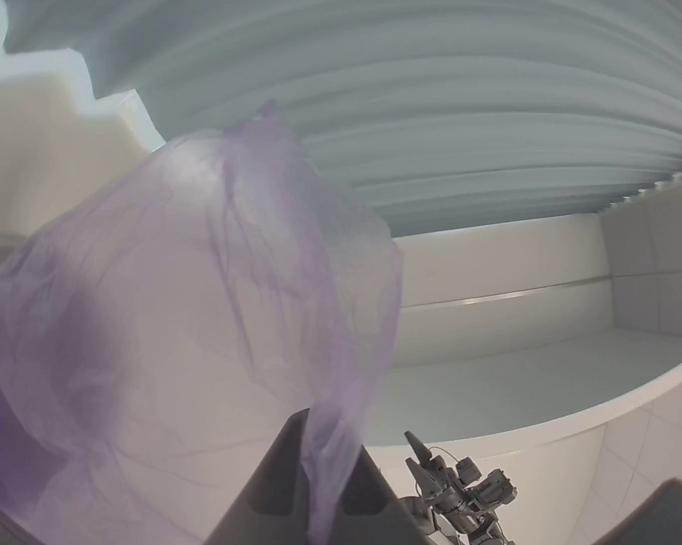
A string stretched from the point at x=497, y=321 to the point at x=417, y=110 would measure 167.9 centimetres.
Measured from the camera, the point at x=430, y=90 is 55.2 centimetres away.
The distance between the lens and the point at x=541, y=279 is 164.5 centimetres.
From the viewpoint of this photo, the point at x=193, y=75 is 38.7 centimetres away.
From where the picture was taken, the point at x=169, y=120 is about 45.0 centimetres away.
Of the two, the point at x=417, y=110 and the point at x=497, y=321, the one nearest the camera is the point at x=417, y=110.
